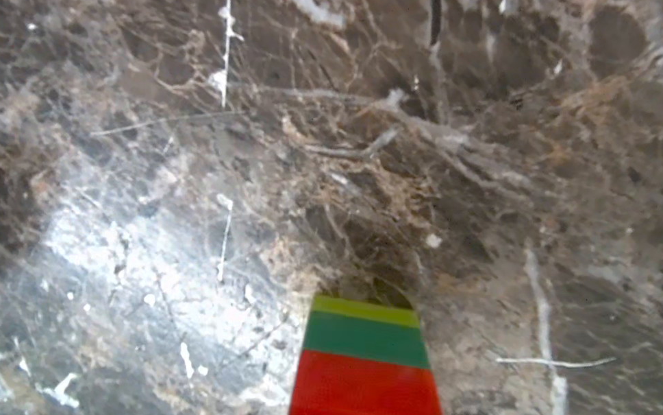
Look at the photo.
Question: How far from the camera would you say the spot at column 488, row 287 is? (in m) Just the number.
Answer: 0.136

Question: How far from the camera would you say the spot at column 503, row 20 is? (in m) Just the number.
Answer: 0.119

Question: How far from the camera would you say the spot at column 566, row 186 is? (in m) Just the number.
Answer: 0.128

